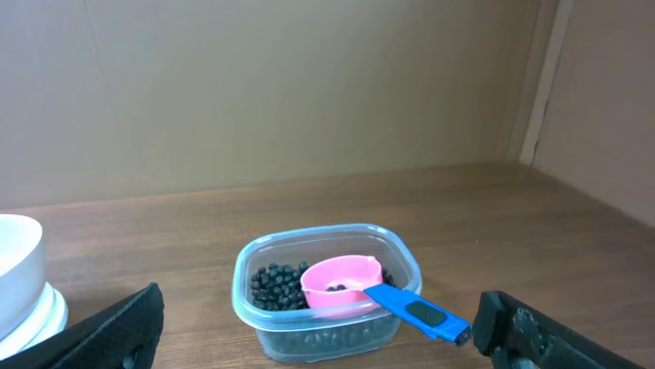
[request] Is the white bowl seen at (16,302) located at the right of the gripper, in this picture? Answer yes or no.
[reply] No.
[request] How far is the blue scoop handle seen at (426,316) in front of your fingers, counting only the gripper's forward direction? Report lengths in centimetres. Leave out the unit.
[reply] 8.8
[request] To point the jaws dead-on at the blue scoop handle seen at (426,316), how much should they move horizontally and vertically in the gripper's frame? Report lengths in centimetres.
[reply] 6.6 to the right, 9.6 down
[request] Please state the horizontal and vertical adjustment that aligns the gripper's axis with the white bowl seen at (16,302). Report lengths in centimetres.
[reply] 25.1 to the left, 12.8 down
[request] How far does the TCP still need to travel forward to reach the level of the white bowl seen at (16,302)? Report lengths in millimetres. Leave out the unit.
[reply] 130
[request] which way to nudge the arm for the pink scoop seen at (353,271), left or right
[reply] right
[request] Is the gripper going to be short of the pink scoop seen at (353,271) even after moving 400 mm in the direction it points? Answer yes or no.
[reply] No.
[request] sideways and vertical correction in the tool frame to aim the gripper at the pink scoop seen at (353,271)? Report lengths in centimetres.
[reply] 2.8 to the right, 14.6 down
